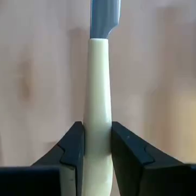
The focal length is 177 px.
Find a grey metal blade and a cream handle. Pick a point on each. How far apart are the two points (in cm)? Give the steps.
Grey metal blade: at (105, 13), depth ≈ 9.4 cm
Cream handle: at (98, 81), depth ≈ 9.4 cm
Gap in the image plane ≈ 3.7 cm
Depth gap = 9.4 − 9.4 = 0.0 cm
Distance = √(gap in the image plane² + depth gap²) = √(3.7² + 0.0²) = 3.7 cm
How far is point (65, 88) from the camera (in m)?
0.222
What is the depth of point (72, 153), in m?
0.066
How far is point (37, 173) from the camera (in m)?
0.035
